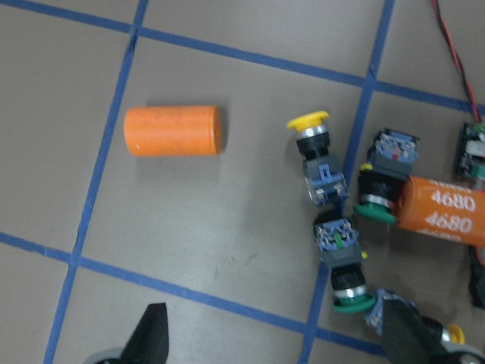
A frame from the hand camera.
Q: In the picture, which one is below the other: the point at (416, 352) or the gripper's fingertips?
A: In the picture, the point at (416, 352) is below the gripper's fingertips.
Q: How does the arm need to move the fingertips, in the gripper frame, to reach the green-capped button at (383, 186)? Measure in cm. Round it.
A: Approximately 11 cm to the right, 4 cm up and 15 cm forward.
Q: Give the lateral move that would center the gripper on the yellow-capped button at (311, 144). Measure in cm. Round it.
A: For the yellow-capped button at (311, 144): 4 cm to the right.
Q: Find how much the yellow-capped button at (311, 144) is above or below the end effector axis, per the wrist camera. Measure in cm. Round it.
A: Roughly 7 cm up.
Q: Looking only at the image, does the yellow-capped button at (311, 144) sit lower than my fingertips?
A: No.
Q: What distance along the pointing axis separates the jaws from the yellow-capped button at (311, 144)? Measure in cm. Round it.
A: About 16 cm.
